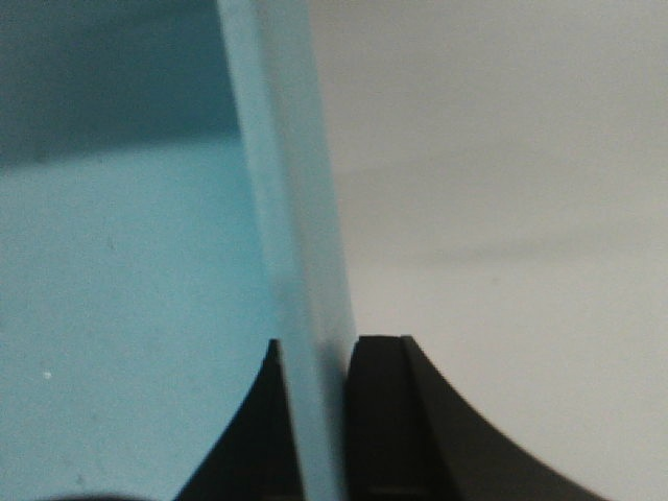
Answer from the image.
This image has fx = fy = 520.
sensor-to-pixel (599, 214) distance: 28.3 cm
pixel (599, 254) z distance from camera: 28.5 cm
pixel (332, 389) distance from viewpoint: 8.6 cm
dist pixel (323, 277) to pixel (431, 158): 15.9 cm
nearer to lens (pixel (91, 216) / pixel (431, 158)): pixel (91, 216)
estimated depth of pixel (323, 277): 15.2 cm
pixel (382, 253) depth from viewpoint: 29.6 cm
